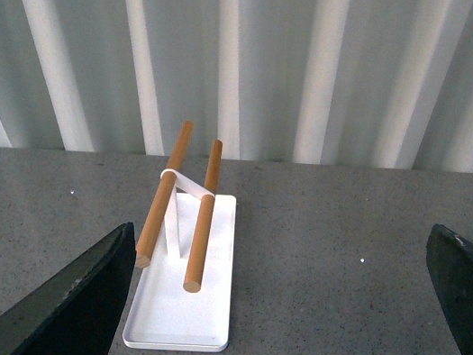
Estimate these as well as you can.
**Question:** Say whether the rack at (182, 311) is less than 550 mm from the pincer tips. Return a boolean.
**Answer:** True

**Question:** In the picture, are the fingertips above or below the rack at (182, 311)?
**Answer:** Above

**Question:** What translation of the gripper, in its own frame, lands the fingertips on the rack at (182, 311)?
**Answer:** 77 mm to the left, then 276 mm down, then 188 mm forward

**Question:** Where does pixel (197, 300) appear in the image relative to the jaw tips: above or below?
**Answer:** Below

